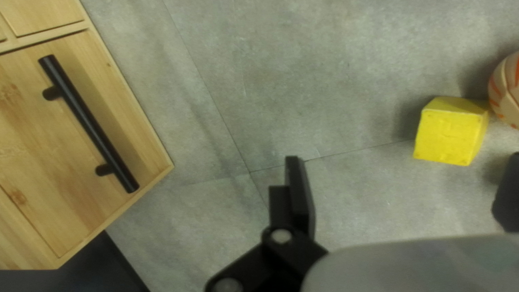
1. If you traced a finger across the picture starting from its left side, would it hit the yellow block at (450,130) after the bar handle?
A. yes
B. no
A.
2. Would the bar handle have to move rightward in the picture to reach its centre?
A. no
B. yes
B.
